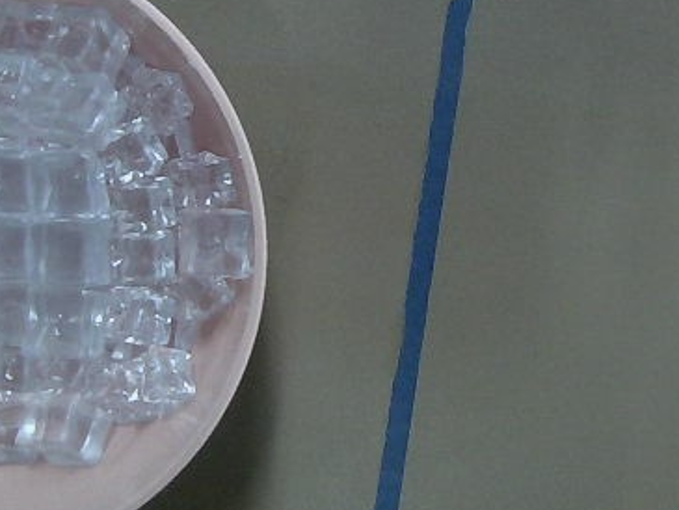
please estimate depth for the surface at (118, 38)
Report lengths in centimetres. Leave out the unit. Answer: 30.5
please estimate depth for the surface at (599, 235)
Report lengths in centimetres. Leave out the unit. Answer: 36.0
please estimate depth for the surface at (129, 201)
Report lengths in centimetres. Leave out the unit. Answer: 31.7
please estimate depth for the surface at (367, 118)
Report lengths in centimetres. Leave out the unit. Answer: 36.3
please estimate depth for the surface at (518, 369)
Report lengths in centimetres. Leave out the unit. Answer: 36.8
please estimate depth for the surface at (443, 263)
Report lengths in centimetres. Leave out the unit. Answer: 36.6
